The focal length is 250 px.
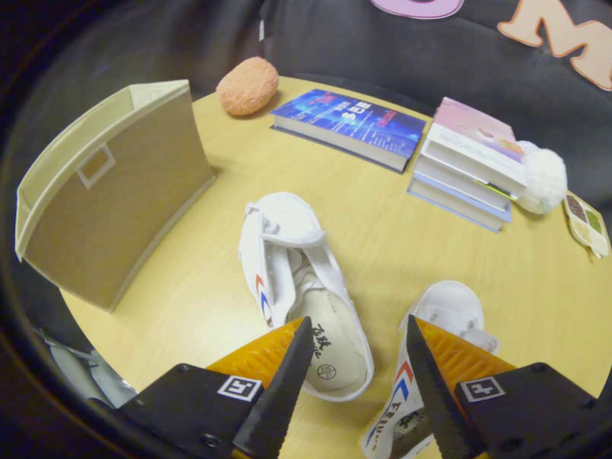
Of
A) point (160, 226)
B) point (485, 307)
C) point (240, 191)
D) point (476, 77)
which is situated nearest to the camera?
point (485, 307)

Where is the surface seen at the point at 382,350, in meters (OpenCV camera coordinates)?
(0.067, 0.137, 0.208)

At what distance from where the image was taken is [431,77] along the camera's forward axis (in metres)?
0.47

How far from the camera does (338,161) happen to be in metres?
0.38

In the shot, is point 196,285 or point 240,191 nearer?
point 196,285

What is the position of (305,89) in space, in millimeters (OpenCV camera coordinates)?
(-27, -408, 551)

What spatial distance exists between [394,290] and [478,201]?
19.6cm

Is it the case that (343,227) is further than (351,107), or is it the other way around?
(351,107)

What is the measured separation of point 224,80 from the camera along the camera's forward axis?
41.8 centimetres

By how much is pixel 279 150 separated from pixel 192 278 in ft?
0.87

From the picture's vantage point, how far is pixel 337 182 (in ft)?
1.17

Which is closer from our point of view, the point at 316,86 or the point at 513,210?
the point at 513,210

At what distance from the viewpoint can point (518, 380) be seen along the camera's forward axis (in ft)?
0.15

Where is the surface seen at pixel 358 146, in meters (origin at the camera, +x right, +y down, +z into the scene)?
(0.077, -0.152, 0.367)

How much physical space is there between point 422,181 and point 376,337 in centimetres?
24.3

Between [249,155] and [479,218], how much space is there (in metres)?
0.38

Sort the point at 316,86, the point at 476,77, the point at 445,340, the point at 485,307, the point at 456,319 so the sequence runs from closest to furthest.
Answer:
the point at 445,340 < the point at 456,319 < the point at 485,307 < the point at 476,77 < the point at 316,86

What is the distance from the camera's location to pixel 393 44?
1.452 feet

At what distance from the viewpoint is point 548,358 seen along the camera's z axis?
15.8cm

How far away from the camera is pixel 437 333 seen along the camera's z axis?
0.11m

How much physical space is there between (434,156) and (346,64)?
0.52 meters

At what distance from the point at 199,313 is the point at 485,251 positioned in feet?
1.22

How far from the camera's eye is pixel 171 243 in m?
0.29
